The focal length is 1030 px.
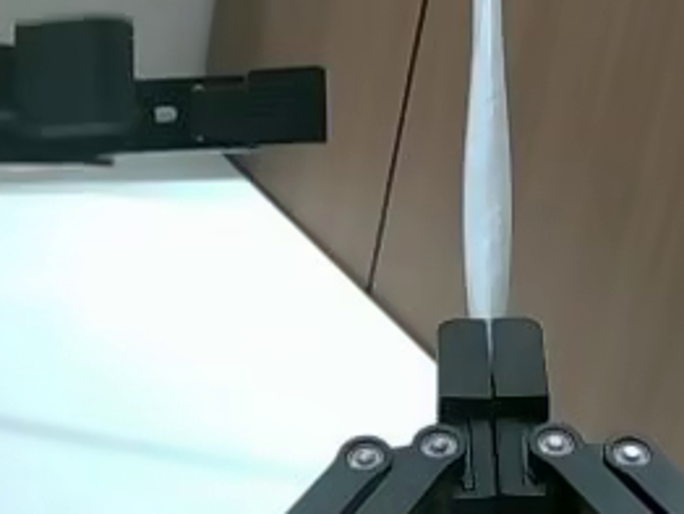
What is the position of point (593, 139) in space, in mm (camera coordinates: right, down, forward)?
(124, -58, 496)

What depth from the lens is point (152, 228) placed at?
2.425 feet

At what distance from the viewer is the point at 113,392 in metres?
0.545

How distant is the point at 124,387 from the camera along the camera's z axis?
0.552 meters

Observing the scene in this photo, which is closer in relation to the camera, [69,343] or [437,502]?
[437,502]

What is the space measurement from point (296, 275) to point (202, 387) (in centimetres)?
15.8

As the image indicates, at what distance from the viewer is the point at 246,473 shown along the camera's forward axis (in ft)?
1.638

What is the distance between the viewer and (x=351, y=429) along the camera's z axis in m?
0.547

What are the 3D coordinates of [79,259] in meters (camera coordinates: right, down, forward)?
(-0.167, 0.000, 0.675)

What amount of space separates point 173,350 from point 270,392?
0.064 meters

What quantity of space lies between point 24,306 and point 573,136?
327 mm

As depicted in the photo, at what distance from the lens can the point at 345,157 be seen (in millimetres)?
732

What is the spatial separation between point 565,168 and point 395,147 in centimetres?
17.1

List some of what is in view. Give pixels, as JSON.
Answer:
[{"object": "straw", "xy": [489, 53]}]

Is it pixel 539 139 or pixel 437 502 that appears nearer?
pixel 437 502

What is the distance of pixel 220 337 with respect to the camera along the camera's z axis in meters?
0.611

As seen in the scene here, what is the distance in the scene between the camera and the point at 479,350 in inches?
6.15
